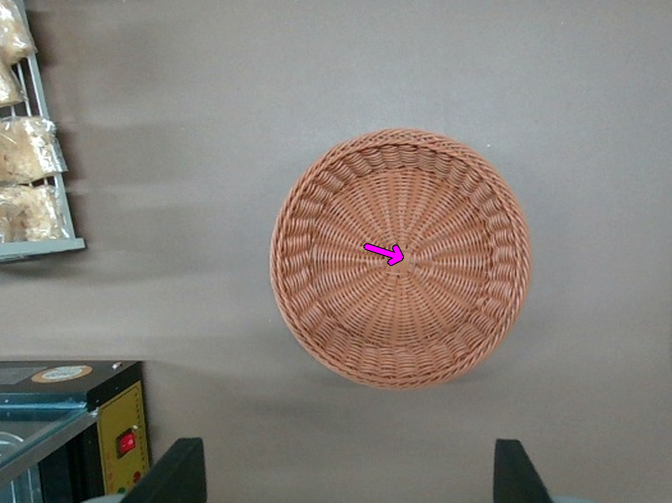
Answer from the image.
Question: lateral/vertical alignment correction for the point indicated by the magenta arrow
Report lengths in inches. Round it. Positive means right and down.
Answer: (1, -1)

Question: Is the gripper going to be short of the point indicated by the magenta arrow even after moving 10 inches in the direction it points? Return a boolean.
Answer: True

